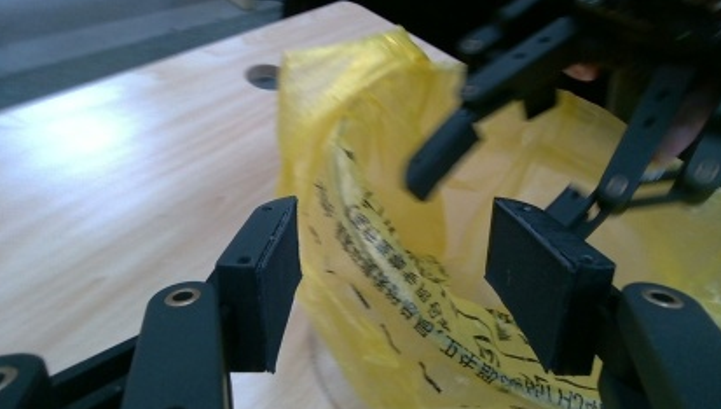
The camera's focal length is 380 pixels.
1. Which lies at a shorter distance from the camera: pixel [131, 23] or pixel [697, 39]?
pixel [697, 39]
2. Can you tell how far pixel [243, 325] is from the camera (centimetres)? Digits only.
7.2
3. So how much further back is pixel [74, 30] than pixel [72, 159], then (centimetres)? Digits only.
115.1
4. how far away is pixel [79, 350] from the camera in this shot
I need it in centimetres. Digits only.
21.6
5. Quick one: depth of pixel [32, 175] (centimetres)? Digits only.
28.1
